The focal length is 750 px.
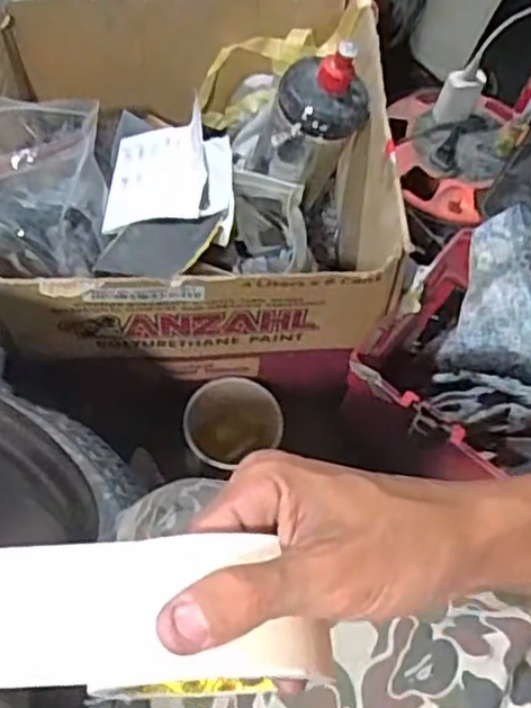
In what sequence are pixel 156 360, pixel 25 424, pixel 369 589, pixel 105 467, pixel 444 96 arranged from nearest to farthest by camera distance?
1. pixel 369 589
2. pixel 25 424
3. pixel 105 467
4. pixel 156 360
5. pixel 444 96

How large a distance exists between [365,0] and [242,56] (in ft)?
0.411

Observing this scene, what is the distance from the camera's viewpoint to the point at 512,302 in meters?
0.724

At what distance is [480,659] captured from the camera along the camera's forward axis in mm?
443

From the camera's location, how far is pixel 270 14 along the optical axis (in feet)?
2.494

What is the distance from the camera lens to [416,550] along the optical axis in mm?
276

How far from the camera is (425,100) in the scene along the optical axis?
0.927 meters

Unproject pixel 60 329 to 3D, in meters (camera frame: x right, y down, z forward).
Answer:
(-0.183, -0.021, 0.658)

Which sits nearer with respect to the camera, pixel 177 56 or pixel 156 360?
pixel 156 360

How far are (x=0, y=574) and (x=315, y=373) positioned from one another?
522 mm

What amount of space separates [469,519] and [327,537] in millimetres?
57

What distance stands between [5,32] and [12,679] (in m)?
0.641

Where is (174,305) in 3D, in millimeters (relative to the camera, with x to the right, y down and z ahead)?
(-77, -39, 627)

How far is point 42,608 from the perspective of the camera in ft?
0.852

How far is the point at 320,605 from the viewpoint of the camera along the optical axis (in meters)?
0.254

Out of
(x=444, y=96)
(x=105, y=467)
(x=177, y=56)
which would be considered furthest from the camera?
(x=444, y=96)

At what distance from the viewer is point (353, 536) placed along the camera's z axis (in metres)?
0.272

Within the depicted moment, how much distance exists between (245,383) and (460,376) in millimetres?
211

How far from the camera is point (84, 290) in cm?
58.3

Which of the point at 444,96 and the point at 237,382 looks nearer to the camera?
the point at 237,382

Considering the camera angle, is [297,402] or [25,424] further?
[297,402]

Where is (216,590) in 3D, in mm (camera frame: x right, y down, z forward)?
(-17, 79, 247)

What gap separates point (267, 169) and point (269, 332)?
16.1 cm
